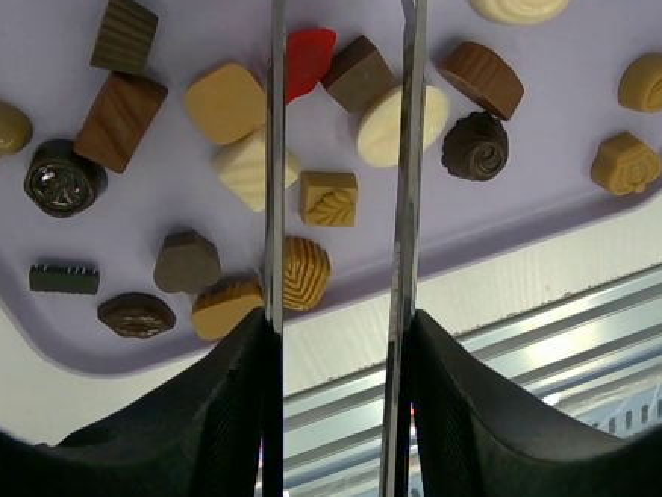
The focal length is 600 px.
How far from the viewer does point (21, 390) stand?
0.932 ft

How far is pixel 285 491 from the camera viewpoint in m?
0.349

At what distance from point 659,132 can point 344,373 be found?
191 millimetres

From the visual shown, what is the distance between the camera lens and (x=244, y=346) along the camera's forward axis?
0.116 metres

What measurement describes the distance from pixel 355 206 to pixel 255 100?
5.9cm

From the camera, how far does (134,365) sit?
276 millimetres

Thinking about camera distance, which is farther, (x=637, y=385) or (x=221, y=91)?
(x=637, y=385)

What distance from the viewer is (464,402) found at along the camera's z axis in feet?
0.287

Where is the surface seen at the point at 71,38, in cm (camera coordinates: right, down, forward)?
(-9.0, -7.3, 21.0)

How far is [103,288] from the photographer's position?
261 millimetres

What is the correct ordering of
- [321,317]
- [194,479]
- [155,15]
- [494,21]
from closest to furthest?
[194,479] → [155,15] → [494,21] → [321,317]

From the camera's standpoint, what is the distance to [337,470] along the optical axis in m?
0.347

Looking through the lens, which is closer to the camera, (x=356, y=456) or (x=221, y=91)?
(x=221, y=91)

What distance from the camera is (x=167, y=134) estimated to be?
0.762 ft

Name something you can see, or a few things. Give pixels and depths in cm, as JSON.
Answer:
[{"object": "aluminium rail", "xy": [623, 328], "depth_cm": 32.8}]

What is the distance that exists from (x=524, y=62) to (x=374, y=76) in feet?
0.227

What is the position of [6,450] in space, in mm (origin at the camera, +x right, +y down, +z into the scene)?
(-19, 12, 36)

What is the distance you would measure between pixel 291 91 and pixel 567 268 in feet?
0.566
